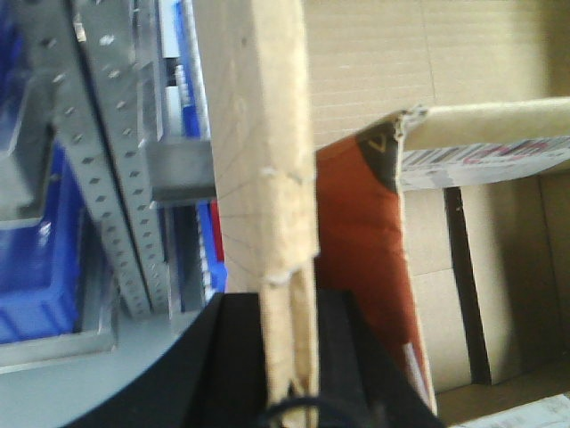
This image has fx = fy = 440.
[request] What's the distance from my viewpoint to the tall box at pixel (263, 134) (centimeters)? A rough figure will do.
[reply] 7
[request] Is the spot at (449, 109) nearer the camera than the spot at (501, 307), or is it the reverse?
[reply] spot at (449, 109)
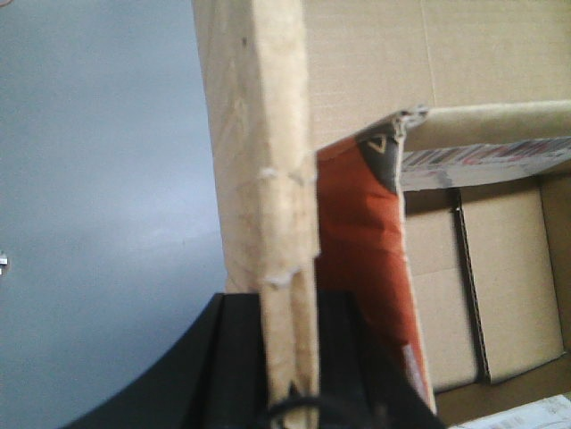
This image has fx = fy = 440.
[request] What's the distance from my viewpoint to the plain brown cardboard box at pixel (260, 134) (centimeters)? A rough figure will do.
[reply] 8
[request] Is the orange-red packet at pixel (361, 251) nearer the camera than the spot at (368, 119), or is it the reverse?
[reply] orange-red packet at pixel (361, 251)
